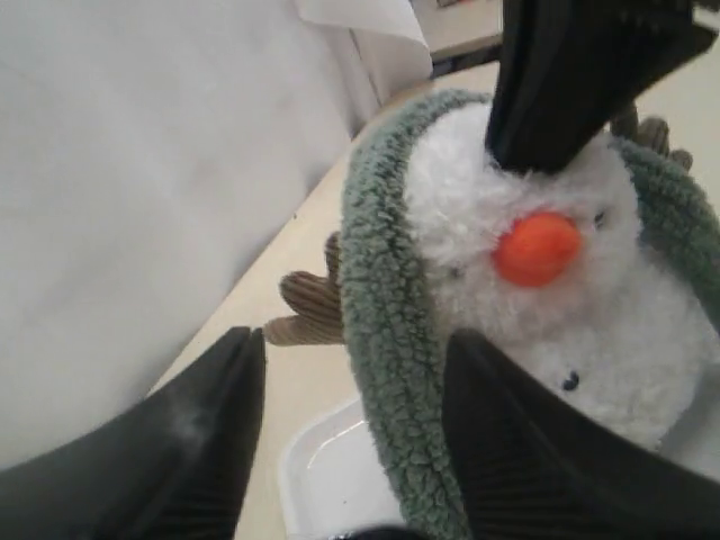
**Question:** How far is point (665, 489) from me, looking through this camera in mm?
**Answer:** around 59 mm

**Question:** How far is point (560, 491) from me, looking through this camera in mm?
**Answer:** around 60 mm

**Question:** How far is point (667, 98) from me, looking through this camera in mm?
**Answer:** around 519 mm

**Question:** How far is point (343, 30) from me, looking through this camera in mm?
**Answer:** around 828 mm

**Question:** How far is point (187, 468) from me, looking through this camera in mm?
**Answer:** around 73 mm

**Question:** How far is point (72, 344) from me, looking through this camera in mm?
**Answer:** around 426 mm

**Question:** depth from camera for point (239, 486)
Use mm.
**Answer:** around 103 mm

